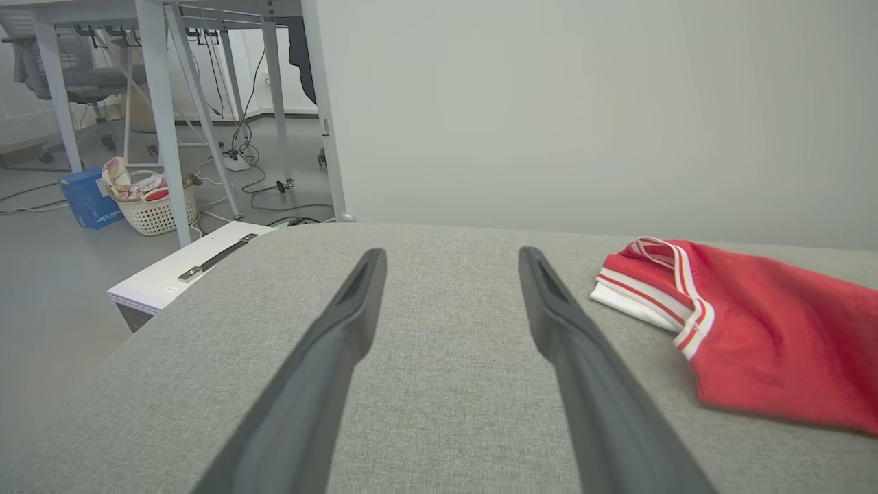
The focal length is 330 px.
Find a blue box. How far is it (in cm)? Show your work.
Position in the image: (88, 200)
Edges: (78, 172), (102, 226)
Size in the image = √((102 - 78)² + (226 - 172)²) = 59 px
Real size ≈ 21.1 cm
Depth = focal length × real size / size in the image = 330 × 21.1 / 59 = 118.0 cm
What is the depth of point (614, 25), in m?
0.51
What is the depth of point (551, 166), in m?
0.64
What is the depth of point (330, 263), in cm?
39.3
